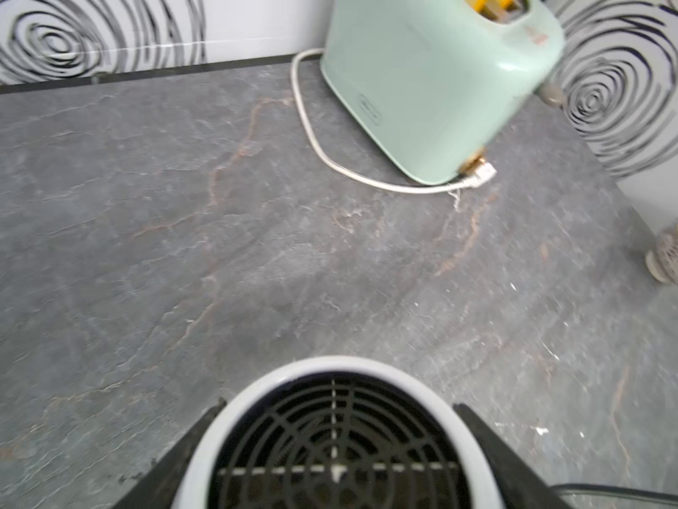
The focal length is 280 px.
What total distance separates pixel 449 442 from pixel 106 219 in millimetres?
316

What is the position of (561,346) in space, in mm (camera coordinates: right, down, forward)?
(276, 107, 355)

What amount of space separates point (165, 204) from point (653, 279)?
686mm

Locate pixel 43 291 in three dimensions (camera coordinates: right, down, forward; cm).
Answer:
(-24.1, 2.8, 22.8)

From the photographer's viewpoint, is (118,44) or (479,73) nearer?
(479,73)

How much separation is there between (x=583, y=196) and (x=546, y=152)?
9.0 centimetres

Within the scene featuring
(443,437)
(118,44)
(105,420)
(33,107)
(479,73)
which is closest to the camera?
(443,437)

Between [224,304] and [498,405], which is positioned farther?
[498,405]

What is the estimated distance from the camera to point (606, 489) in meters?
0.306

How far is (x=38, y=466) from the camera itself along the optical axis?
0.636 feet

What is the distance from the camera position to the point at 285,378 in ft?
0.264

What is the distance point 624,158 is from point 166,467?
0.768m

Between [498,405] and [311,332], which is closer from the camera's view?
[311,332]

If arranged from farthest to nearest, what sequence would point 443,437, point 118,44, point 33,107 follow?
point 118,44, point 33,107, point 443,437

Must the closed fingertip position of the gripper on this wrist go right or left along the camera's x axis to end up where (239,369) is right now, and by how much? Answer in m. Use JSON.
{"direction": "left", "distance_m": 0.087}

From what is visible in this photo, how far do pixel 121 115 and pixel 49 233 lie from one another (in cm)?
13.4

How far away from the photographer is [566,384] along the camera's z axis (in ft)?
1.108

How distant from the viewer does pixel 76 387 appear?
0.701ft

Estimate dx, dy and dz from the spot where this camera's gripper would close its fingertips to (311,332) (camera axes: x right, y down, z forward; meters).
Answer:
(-0.026, 0.020, 0.182)

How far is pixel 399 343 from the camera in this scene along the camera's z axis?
29.8 centimetres

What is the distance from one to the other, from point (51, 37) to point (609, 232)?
0.763 meters

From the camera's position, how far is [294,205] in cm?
31.8

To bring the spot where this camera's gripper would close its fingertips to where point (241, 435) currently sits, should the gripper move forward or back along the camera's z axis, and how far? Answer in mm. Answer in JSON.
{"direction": "back", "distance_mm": 24}

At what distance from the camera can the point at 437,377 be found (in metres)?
0.297

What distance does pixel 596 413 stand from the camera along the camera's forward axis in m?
0.335

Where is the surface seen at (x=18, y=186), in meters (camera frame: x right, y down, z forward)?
(-0.284, -0.057, 0.249)

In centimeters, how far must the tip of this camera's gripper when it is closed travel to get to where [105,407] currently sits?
22.3
